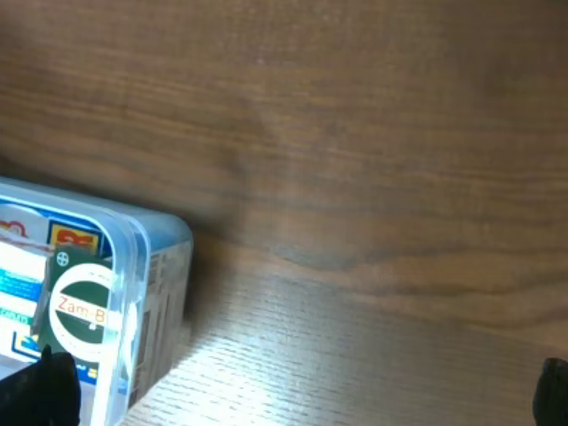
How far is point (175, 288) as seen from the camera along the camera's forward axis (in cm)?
29.8

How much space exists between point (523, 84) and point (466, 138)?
43 millimetres

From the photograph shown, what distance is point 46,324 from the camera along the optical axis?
0.28m

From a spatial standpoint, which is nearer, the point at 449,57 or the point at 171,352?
the point at 449,57

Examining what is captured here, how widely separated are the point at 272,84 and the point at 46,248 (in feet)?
0.57

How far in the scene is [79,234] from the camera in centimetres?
28.6

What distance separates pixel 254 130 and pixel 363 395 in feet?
0.60

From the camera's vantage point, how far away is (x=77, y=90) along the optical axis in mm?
331

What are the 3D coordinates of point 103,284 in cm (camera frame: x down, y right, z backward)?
(4.0, -10.0, -26.1)

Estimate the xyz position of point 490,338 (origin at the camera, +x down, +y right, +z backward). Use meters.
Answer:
(0.075, 0.124, -0.269)

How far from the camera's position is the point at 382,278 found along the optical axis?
283 mm

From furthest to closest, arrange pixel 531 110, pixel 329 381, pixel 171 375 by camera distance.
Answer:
pixel 171 375 > pixel 329 381 > pixel 531 110

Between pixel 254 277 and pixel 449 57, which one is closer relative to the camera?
pixel 449 57

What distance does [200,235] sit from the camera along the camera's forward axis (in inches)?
12.30

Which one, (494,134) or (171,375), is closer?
(494,134)

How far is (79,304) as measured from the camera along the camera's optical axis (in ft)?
0.87

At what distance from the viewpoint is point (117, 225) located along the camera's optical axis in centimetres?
23.3

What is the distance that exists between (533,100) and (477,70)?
3.6cm

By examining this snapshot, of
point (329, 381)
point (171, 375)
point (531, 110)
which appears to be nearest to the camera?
point (531, 110)

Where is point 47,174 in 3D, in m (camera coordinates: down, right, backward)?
(-0.027, -0.169, -0.340)

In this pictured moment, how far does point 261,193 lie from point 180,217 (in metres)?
0.06

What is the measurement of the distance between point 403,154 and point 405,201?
2.8 centimetres

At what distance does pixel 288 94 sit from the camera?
294 millimetres
